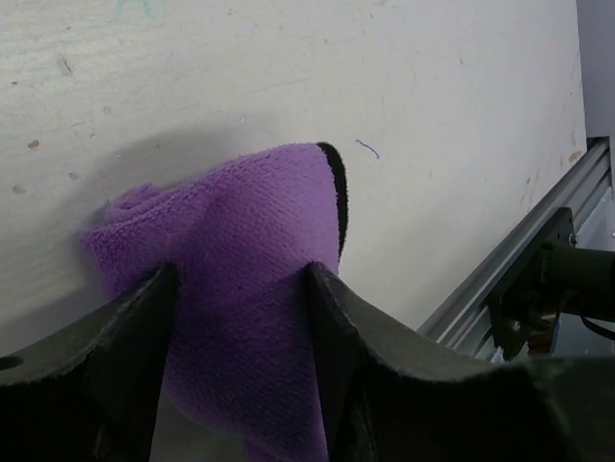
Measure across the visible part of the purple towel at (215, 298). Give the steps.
Actual size ≈ 8.6 cm
Endpoints: (215, 169), (215, 427)
Size in pixels = 427 - 169 = 258 px
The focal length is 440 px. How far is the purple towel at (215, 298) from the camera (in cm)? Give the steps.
Depth = focal length · actual size / size in pixels = 440 · 8.6 / 258 = 14.7 cm
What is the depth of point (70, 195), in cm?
15.1
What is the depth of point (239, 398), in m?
0.138
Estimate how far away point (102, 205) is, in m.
0.159
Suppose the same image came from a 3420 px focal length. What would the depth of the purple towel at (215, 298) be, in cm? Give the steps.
Depth = focal length · actual size / size in pixels = 3420 · 8.6 / 258 = 114.0 cm
